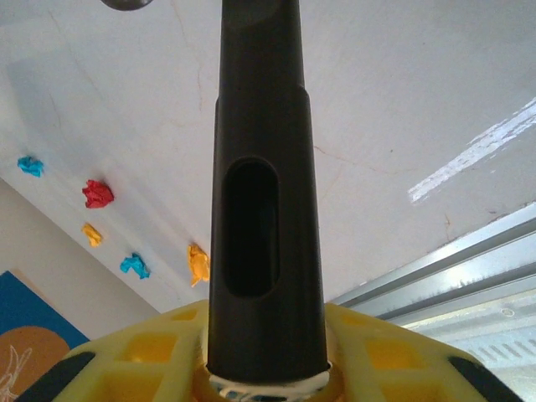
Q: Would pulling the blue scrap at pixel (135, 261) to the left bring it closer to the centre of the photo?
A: No.
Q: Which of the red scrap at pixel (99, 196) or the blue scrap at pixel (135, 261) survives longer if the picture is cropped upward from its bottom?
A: The red scrap.
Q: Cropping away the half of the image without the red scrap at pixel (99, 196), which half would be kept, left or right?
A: Left.
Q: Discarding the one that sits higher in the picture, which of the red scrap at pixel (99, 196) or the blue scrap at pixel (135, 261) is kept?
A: The blue scrap.
